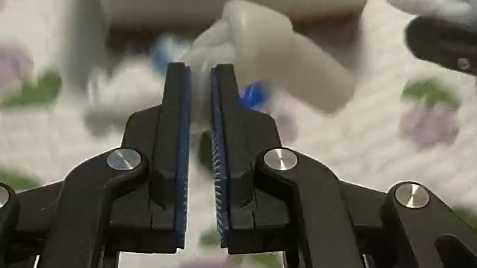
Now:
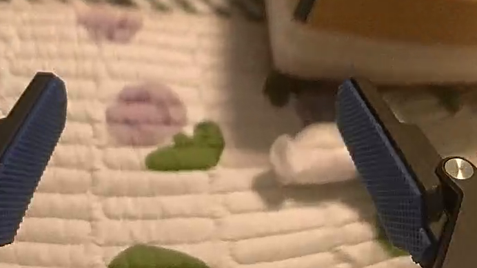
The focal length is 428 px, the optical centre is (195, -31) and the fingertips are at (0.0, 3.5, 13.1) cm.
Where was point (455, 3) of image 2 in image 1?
out of view
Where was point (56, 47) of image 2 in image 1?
out of view
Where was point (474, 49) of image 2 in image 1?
out of view
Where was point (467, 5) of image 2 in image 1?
out of view
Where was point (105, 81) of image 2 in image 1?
out of view
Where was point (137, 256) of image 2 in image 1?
out of view
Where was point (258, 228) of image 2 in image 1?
[83, 148]
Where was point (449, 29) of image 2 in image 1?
out of view
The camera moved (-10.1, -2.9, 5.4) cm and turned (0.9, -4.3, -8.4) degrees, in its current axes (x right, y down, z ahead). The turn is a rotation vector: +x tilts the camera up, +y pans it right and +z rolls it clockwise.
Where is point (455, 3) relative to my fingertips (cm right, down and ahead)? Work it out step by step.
Match in image 1: out of view, so can't triangulate
Estimated depth ≈ 20.8 cm
Right of the camera ≈ 14.7 cm
Down from the camera ≈ 1.9 cm
From the fingertips = (right, down, depth) - fingertips = (14.7, 1.9, 20.8) - (0.0, 3.5, 13.1) = (14.7, -1.6, 7.7) cm
If I closed now, would that point be between the fingertips? no
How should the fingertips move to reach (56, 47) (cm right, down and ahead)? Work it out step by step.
Match in image 1: out of view, so can't triangulate
Estimated depth ≈ 26.8 cm
Right of the camera ≈ -9.1 cm
Down from the camera ≈ 5.1 cm
From the fingertips = (right, down, depth) - fingertips = (-9.1, 5.1, 26.8) - (0.0, 3.5, 13.1) = (-9.1, 1.6, 13.7) cm
If I closed now, would that point be between the fingertips? no
